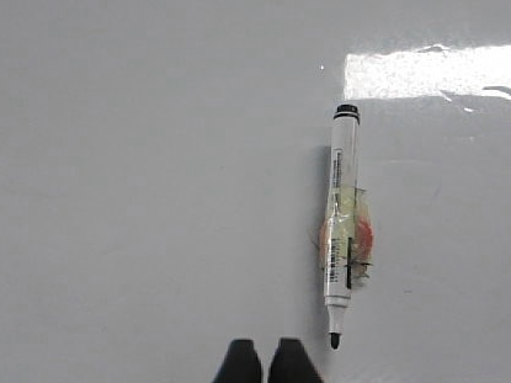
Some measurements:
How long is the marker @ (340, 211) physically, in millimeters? 138 millimeters.
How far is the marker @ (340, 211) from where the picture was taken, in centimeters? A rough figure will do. 34 centimeters.
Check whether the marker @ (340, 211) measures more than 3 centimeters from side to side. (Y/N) N.
